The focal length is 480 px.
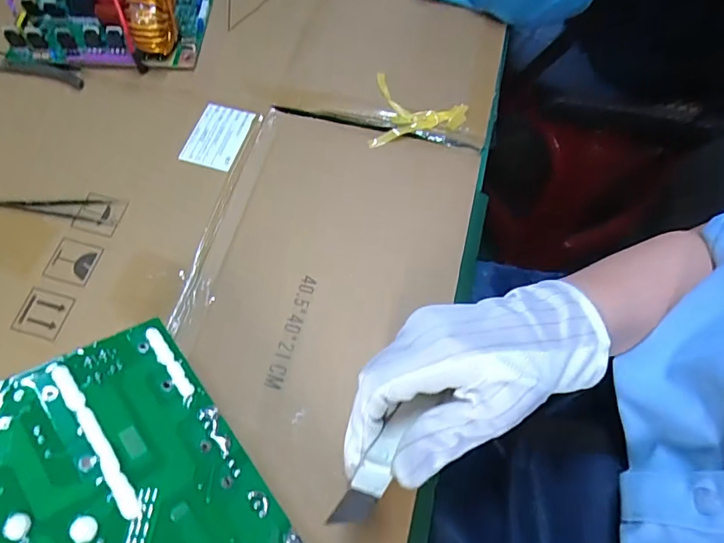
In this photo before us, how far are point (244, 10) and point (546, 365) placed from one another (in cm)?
64.5

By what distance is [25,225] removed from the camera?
38.6 centimetres

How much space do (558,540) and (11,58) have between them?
0.644m

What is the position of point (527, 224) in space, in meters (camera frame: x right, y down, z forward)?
(0.314, -0.092, 0.960)

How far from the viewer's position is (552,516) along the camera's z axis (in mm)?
383

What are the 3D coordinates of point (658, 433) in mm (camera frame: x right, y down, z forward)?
(185, 102, 330)

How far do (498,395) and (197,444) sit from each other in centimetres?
15.7

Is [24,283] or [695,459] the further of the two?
[24,283]

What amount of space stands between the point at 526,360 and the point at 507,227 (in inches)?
29.22

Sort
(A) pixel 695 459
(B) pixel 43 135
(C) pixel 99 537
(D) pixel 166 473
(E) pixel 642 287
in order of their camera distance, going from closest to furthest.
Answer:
(C) pixel 99 537
(D) pixel 166 473
(A) pixel 695 459
(E) pixel 642 287
(B) pixel 43 135

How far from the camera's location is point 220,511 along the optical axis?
9.41 inches

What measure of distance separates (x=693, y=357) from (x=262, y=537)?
0.273 metres

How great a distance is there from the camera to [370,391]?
0.253m

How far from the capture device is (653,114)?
0.778 meters

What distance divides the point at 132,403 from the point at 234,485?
2.69 inches

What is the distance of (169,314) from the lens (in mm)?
363

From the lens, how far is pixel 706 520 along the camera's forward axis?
0.272 meters

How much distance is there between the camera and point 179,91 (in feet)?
1.480

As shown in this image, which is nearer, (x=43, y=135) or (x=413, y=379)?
(x=413, y=379)

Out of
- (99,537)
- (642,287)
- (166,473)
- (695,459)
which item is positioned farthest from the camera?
(642,287)

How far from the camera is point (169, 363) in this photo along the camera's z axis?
267mm

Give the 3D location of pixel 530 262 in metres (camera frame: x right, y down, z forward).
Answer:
(0.355, -0.021, 1.073)

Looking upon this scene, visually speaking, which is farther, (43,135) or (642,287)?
(43,135)
